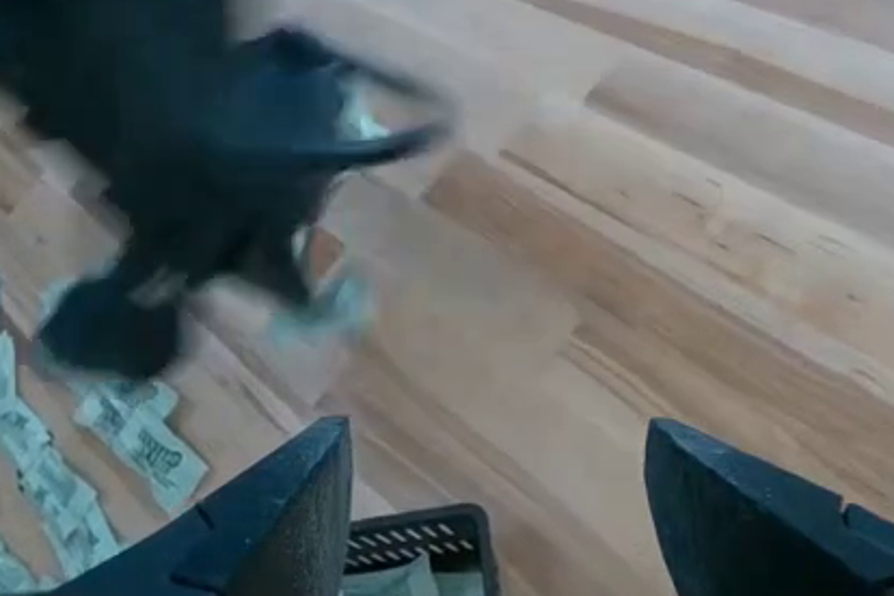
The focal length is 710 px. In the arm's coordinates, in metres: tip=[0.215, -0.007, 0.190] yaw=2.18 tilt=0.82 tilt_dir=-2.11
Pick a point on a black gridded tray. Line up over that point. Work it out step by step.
Black gridded tray: pixel (445, 534)
Spot straight below the gripper: (675, 539)
Error right in the picture ≈ -0.083 m
Error up in the picture ≈ 0.002 m
Picture right, in the arm's axes = (cos(yaw), sin(yaw)) = (cos(2.18), sin(2.18)) = (-0.572, 0.820)
Picture up, in the arm's axes = (-sin(yaw), cos(yaw)) = (-0.820, -0.572)
Move = error right * picture right + error up * picture up = -0.083 * (-0.572, 0.820) + 0.002 * (-0.820, -0.572) = (0.046, -0.069) m
New position = tip + move = (0.215, -0.007) + (0.046, -0.069) = (0.261, -0.076) m
Length of the move = sqrt(0.046^2 + (-0.069)^2) = 0.083 m
Lined up to begin with (within 0.02 m)? 0.083 >= 0.02, so no
